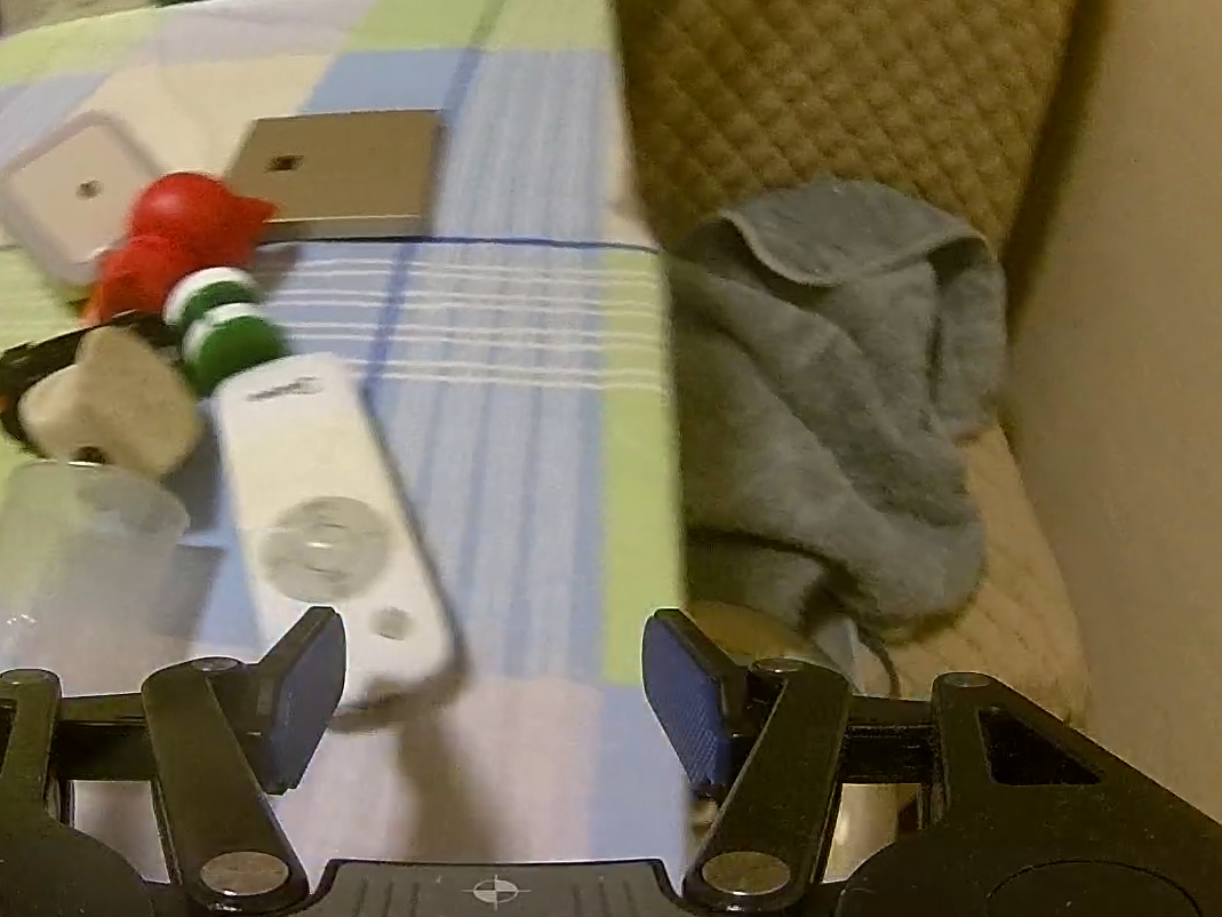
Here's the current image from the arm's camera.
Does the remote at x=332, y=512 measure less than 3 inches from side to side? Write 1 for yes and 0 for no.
1

